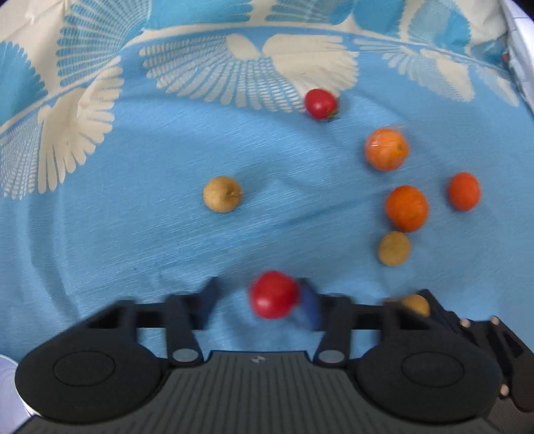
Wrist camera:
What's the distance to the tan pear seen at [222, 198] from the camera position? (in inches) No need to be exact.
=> 6 inches
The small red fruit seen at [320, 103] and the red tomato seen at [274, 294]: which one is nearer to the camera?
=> the red tomato
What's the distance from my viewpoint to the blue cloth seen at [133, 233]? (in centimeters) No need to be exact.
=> 17 centimeters
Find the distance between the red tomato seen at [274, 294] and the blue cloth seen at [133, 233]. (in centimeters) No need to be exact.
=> 11 centimeters
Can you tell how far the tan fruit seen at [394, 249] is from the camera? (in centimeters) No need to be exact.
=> 16 centimeters
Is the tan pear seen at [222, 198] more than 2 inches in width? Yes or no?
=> no
